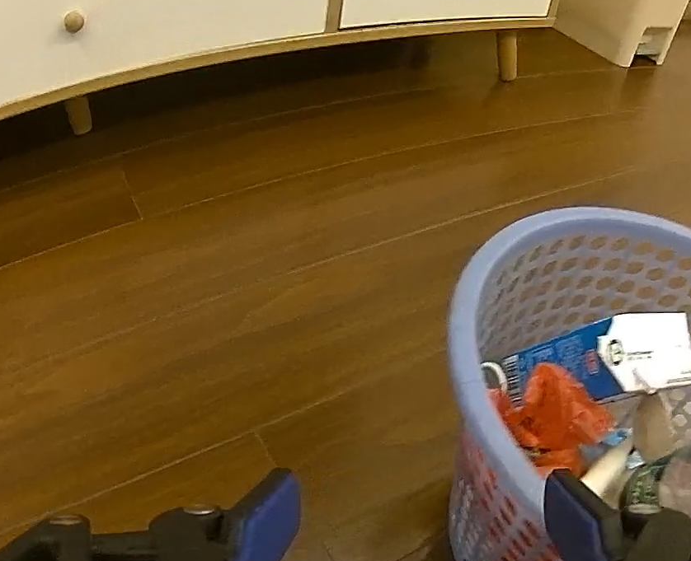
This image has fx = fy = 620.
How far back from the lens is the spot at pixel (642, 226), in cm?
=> 32.2
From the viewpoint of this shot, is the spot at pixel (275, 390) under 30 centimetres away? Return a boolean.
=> false
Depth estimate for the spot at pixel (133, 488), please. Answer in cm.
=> 39.6
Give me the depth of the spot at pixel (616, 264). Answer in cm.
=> 33.7
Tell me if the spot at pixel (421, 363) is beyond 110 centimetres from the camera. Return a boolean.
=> false
